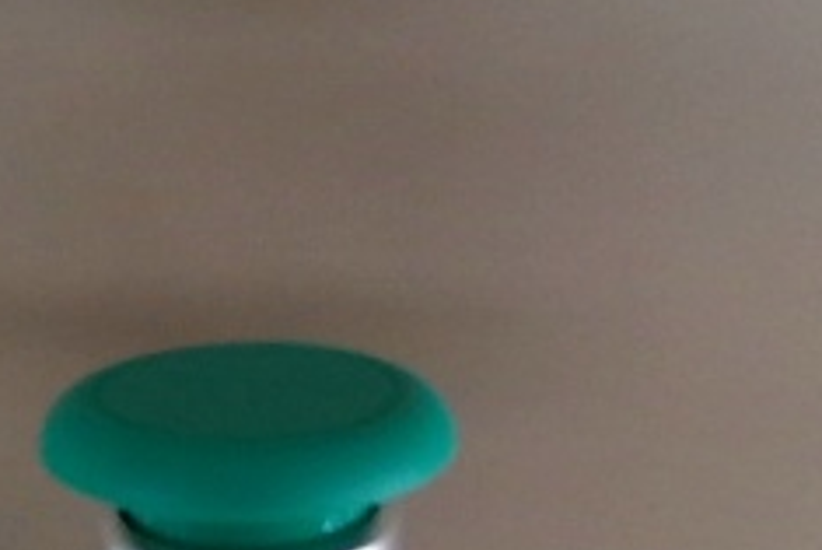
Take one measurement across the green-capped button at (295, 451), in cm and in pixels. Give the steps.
True size ~ 4.2 cm
Opposite edges: (43, 451), (452, 451)
Size in the image = 452 - 43 = 409 px
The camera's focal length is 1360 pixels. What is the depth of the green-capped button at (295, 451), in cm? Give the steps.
Distance = focal length * true size / size in the image = 1360 * 4.2 / 409 = 14.0 cm
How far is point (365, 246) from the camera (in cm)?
30.4
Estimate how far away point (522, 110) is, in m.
0.29
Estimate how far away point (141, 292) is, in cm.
30.6
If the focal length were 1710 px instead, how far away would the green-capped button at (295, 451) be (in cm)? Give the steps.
Distance = focal length * true size / size in the image = 1710 * 4.2 / 409 = 17.6 cm
